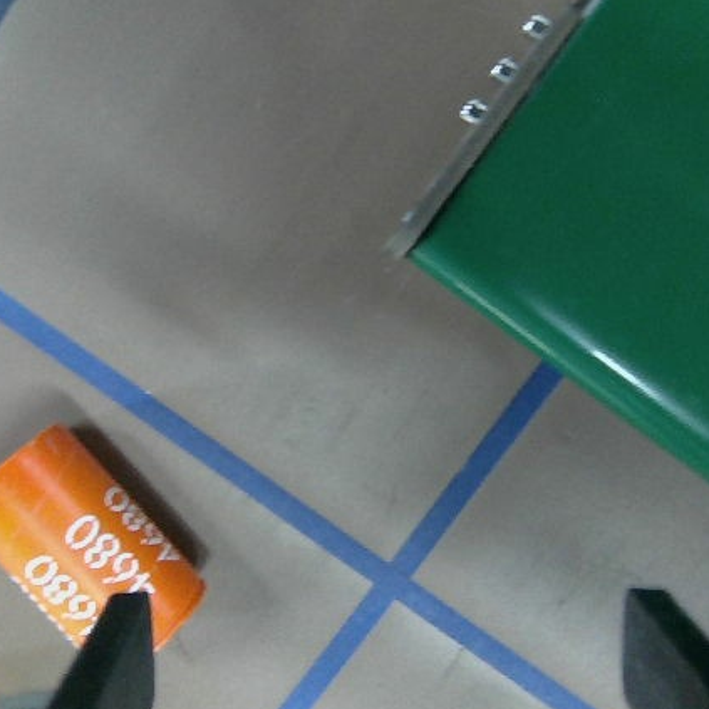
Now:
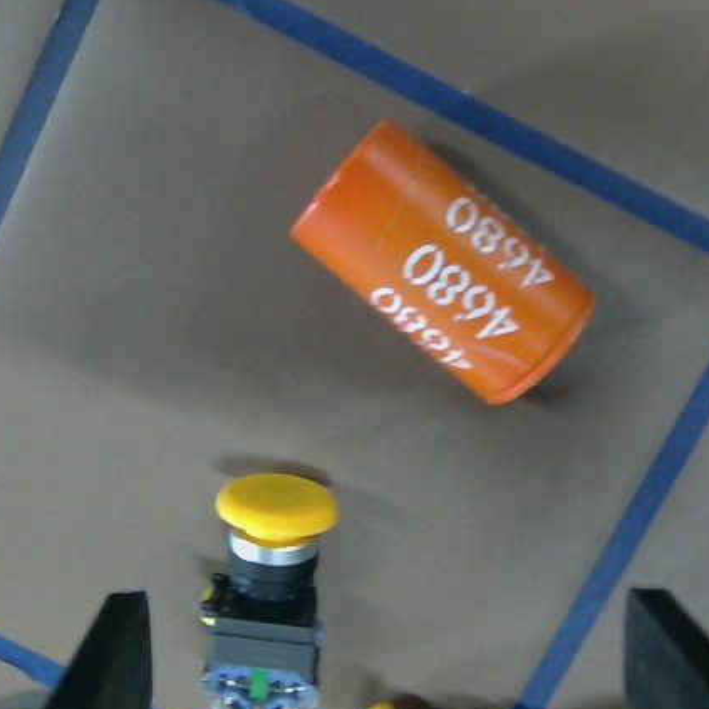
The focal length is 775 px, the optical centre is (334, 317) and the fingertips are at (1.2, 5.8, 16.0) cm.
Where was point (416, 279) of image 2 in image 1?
[35, 579]
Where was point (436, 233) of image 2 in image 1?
[52, 548]
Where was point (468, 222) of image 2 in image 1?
[86, 539]
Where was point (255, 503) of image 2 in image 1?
out of view
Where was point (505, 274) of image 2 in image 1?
[109, 587]
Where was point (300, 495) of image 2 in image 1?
out of view
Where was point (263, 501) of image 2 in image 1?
out of view
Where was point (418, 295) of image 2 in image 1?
[37, 591]
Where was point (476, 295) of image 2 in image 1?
[80, 602]
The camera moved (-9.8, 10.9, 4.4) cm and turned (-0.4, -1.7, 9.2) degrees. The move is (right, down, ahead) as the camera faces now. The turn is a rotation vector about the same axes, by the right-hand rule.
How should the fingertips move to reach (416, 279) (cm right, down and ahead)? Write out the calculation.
In image 1: (35, 579)
Lens distortion: small
With the camera's turn undone = (35, 579) rotated by (0.4, 1.7, -9.2) degrees = (106, 612)
Disparity in y = 612 - 279 = 333 px
Pixels from centre = 612 - 317 = 295 px
Depth = (focal length * move down - pixels from centre * move ahead) / disparity = (775 * 10.9 - 295 * 4.4) / 333 = (8447.5 - 1298) / 333 = 7149.5 / 333 = 21.5 cm
Right of the camera = (x - centre x) * depth / focal length = (416 - 334) * 21.5 / 775 = 2.3 cm
Down from the camera = (y - centre y) * depth / focal length = (279 - 317) * 21.5 / 775 = -1.1 cm
From the fingertips = (right, down, depth) - fingertips = (2.3, -1.1, 21.5) - (1.2, 5.8, 16.0) = (1.1, -6.9, 5.5) cm
Is that point where the fingertips would close? no
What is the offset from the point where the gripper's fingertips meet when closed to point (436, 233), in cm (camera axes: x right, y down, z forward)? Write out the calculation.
In image 1: (52, 548)
Lens distortion: small
With the camera's turn undone = (52, 548) rotated by (0.4, 1.7, -9.2) degrees = (118, 580)
Disparity in y = 580 - 233 = 347 px
Pixels from centre = 580 - 317 = 263 px
Depth = (focal length * move down - pixels from centre * move ahead) / disparity = (775 * 10.9 - 263 * 4.4) / 347 = (8447.5 - 1157.2) / 347 = 7290.3 / 347 = 21.0 cm
Right of the camera = (x - centre x) * depth / focal length = (436 - 334) * 21.0 / 775 = 2.8 cm
Down from the camera = (y - centre y) * depth / focal length = (233 - 317) * 21.0 / 775 = -2.3 cm
From the fingertips = (right, down, depth) - fingertips = (2.8, -2.3, 21.0) - (1.2, 5.8, 16.0) = (1.6, -8.1, 5.0) cm
Is that point where the fingertips would close? no
